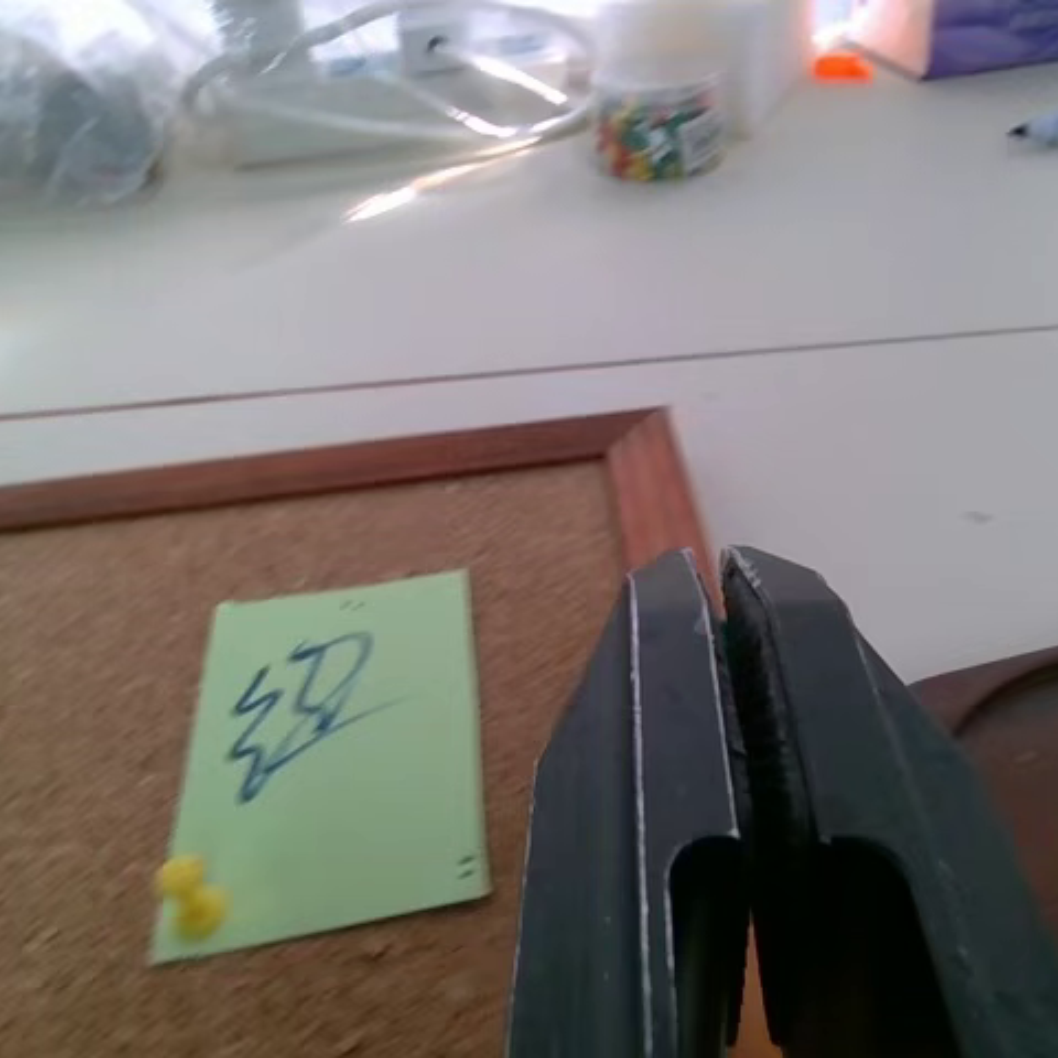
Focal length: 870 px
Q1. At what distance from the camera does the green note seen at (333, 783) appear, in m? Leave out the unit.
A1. 0.157

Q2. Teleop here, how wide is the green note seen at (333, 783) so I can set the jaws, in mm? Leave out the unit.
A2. 54

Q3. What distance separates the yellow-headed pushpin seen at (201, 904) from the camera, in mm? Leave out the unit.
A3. 138

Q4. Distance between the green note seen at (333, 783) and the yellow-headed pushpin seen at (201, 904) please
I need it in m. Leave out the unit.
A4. 0.029

